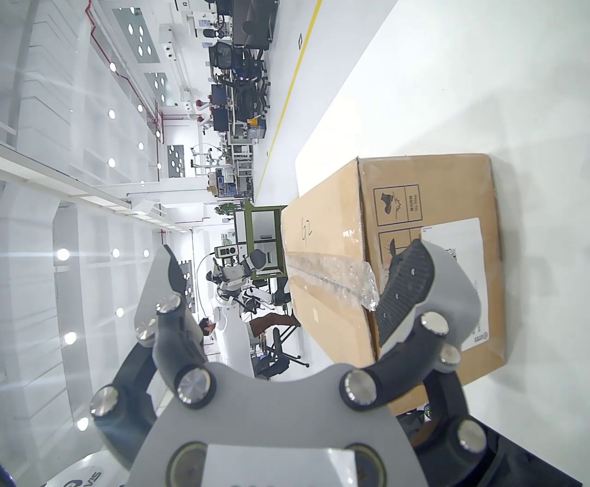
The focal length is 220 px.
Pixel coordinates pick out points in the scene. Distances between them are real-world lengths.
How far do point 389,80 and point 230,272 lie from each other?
0.524 m

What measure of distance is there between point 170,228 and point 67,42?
4784mm

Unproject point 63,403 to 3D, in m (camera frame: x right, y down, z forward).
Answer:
(-3.940, 2.941, 3.380)

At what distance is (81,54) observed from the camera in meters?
3.890

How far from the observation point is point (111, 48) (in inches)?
180.83

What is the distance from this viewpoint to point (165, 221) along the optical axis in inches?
253.50

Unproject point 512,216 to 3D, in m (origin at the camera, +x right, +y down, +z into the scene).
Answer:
(0.228, -0.019, 0.207)

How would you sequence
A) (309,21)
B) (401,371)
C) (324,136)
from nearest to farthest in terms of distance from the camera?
1. (401,371)
2. (324,136)
3. (309,21)

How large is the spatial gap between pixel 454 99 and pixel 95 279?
6.119 metres

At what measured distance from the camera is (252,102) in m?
4.455

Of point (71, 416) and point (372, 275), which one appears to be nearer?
point (372, 275)

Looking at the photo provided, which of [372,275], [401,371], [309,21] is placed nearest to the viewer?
[401,371]

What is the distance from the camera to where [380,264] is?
0.188m

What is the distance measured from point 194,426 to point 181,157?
7.435 meters

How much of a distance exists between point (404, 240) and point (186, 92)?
299.25 inches

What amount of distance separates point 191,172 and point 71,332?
15.029 feet

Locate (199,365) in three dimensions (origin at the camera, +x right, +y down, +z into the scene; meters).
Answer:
(-0.027, 0.039, 0.065)

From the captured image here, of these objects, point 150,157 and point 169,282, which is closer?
point 169,282

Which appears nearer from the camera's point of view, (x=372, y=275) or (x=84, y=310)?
(x=372, y=275)

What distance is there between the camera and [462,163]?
8.26 inches

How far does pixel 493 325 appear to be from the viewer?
0.713 ft

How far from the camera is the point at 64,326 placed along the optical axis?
12.259 ft

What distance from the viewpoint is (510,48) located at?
0.595 feet
